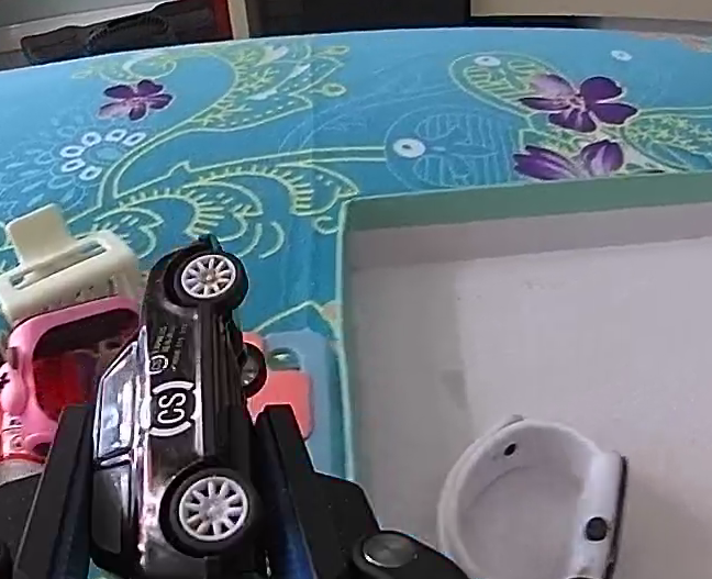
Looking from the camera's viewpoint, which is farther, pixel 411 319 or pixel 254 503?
pixel 411 319

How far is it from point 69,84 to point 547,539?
363 millimetres

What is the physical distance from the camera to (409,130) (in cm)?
32.7

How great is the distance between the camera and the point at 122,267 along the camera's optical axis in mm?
225

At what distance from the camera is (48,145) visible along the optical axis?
0.327m

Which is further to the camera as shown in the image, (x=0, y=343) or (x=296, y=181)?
(x=296, y=181)

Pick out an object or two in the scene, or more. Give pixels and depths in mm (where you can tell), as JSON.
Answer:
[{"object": "white watch band", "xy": [529, 503]}, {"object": "black toy car", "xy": [178, 420], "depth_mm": 98}]

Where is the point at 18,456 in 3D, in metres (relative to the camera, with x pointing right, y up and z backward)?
(-0.096, -0.051, -0.175)

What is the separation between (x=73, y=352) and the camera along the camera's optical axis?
0.696 feet

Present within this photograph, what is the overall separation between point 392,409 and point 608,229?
0.389 ft

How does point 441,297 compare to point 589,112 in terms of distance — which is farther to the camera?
point 589,112

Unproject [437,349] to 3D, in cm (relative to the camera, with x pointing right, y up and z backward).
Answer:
(2.8, -2.0, -22.6)

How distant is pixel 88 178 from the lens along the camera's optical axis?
0.995ft

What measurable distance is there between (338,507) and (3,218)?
0.841 ft

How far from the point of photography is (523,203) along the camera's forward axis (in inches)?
9.80

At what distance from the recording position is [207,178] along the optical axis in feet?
0.988

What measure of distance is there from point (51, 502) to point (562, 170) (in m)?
0.273

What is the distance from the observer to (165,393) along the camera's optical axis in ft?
0.330
